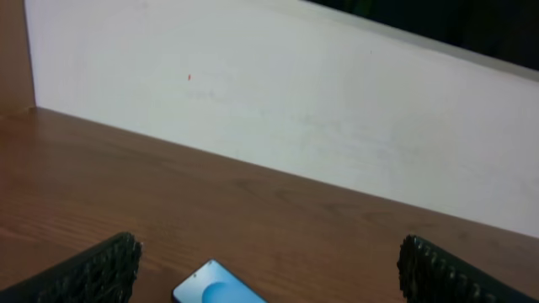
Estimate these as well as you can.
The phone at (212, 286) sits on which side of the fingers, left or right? Left
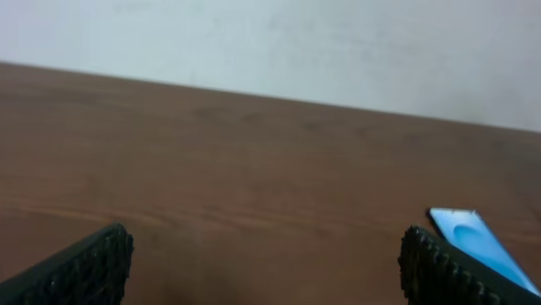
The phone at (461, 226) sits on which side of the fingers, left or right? Right
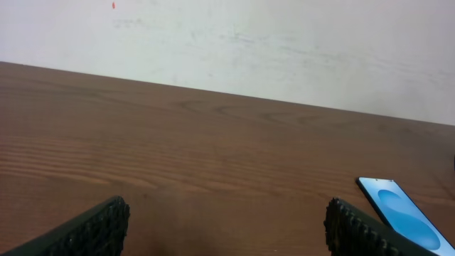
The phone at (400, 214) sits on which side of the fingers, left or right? Right
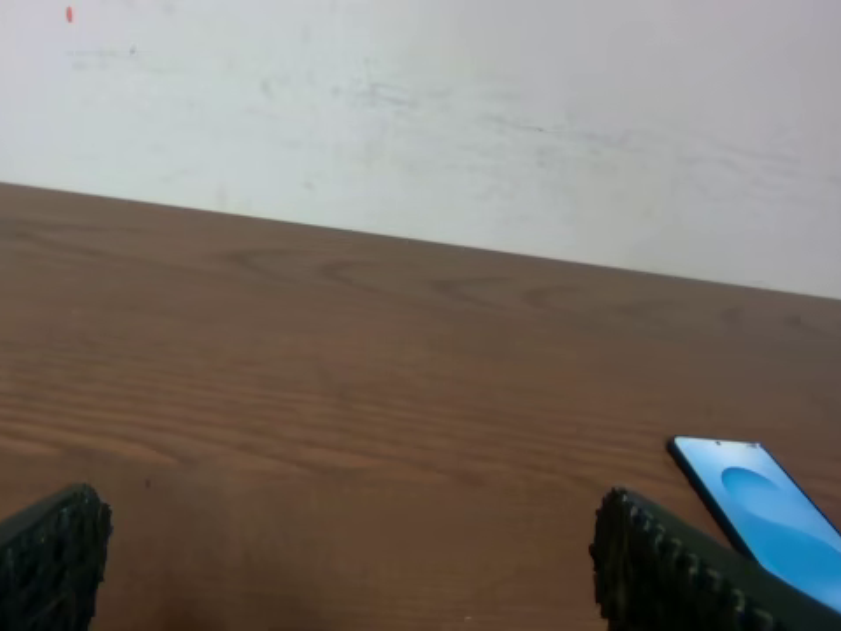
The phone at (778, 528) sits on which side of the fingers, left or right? Right
